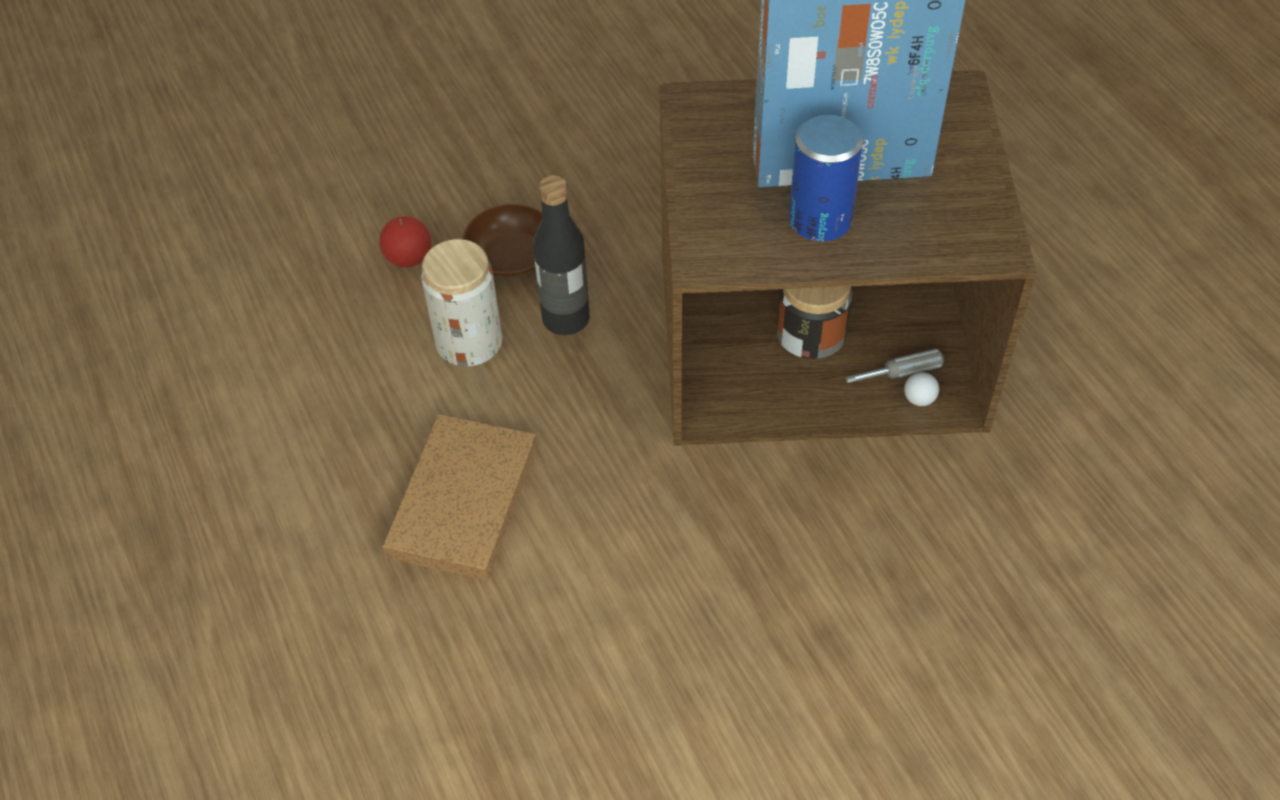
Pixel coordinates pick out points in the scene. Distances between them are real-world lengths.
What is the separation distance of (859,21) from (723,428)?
0.518 meters

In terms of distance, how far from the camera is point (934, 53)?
143.8cm

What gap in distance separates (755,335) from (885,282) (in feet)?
1.067

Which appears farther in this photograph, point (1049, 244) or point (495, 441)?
point (1049, 244)

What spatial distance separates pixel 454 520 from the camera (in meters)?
1.633

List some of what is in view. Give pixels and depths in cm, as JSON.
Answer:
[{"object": "screwdriver", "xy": [905, 365], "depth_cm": 174.0}]

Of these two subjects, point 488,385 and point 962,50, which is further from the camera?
point 962,50

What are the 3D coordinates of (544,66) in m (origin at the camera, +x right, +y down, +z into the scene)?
(-0.137, -0.479, 2.114)

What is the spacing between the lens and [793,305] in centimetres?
171.4

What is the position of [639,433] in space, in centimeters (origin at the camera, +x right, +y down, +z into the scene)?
(-0.1, 3.9, 172.8)

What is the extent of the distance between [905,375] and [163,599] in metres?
0.883

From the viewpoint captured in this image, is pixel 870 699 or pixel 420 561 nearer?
pixel 870 699

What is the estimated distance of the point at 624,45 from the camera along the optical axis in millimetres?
2137

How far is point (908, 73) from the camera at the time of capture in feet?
4.780

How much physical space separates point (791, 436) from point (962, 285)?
11.49 inches

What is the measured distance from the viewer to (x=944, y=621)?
5.164 feet

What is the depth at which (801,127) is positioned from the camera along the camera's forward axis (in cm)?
145.0

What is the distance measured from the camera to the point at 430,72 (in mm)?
2112
